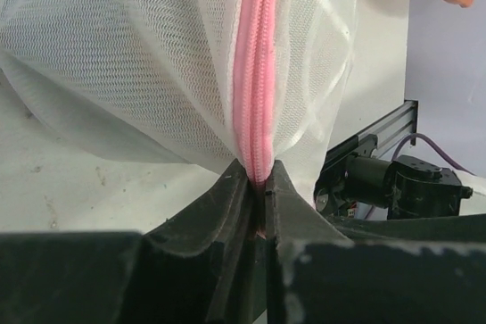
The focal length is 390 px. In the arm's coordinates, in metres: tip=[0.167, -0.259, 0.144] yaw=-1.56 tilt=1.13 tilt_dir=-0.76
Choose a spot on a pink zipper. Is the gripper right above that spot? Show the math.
Pink zipper: pixel (255, 51)
Where the gripper would land: (95, 130)
Offset right in the picture ≈ -0.019 m (measured parallel to the ground, though from here the point appears right of the landing spot)
Offset up in the picture ≈ 0.044 m
Picture right, in the arm's axes = (cos(yaw), sin(yaw)) = (cos(-1.56), sin(-1.56)) = (0.011, -1.000)
Picture up, in the arm's axes = (-sin(yaw), cos(yaw)) = (1.000, 0.011)
Move = offset right × picture right + offset up × picture up = -0.019 × (0.011, -1.000) + 0.044 × (1.000, 0.011) = (0.044, 0.019) m
New position = tip + move = (0.167, -0.259) + (0.044, 0.019) = (0.211, -0.240) m
Distance to move = √(0.044² + 0.019²) = 0.048 m
Lined up (within 0.02 m)? 0.048 ≥ 0.02, so no
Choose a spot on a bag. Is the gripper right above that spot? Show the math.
Bag: pixel (168, 8)
Where the gripper would land: (95, 130)
Offset right in the picture ≈ -0.023 m (measured parallel to the ground, though from here the point appears right of the landing spot)
Offset up in the picture ≈ 0.058 m
Picture right, in the arm's axes = (cos(yaw), sin(yaw)) = (cos(-1.56), sin(-1.56)) = (0.011, -1.000)
Picture up, in the arm's axes = (-sin(yaw), cos(yaw)) = (1.000, 0.011)
Move = offset right × picture right + offset up × picture up = -0.023 × (0.011, -1.000) + 0.058 × (1.000, 0.011) = (0.058, 0.024) m
New position = tip + move = (0.167, -0.259) + (0.058, 0.024) = (0.225, -0.235) m
Distance to move = √(0.058² + 0.024²) = 0.063 m
Lined up (within 0.02 m)? 0.063 ≥ 0.02, so no
